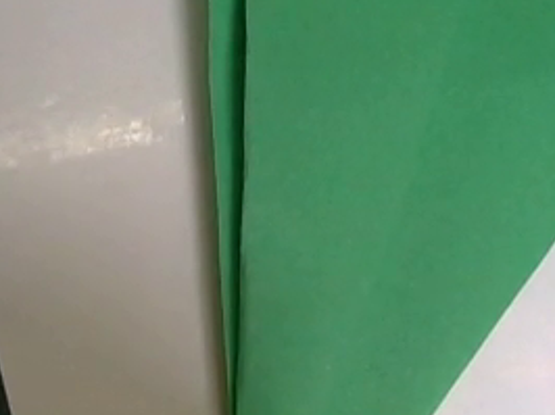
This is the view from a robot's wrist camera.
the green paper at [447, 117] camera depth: 10.2 cm.
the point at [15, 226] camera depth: 7.8 cm.
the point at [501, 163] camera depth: 10.7 cm.
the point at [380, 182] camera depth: 9.7 cm.
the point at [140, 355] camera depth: 8.5 cm.
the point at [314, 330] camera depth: 9.3 cm.
